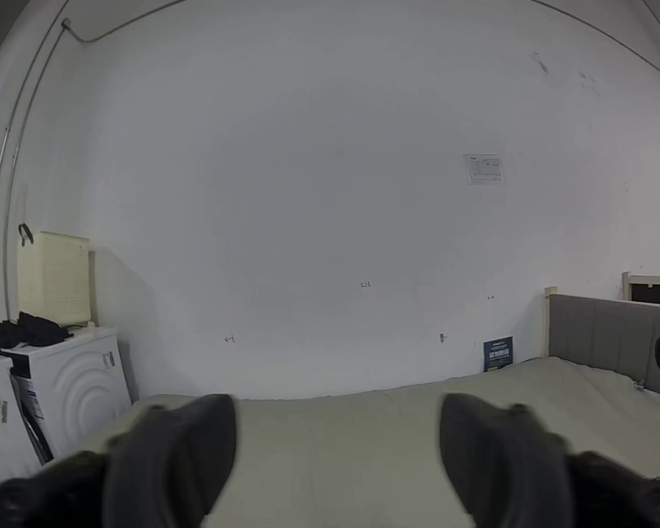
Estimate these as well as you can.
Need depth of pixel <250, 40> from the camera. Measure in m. 1.288 metres from the camera.
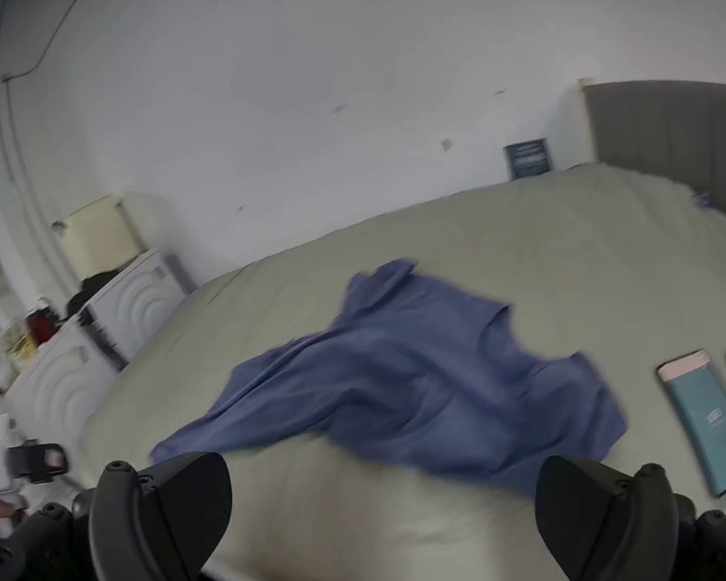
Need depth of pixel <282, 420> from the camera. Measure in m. 0.357 metres from the camera.
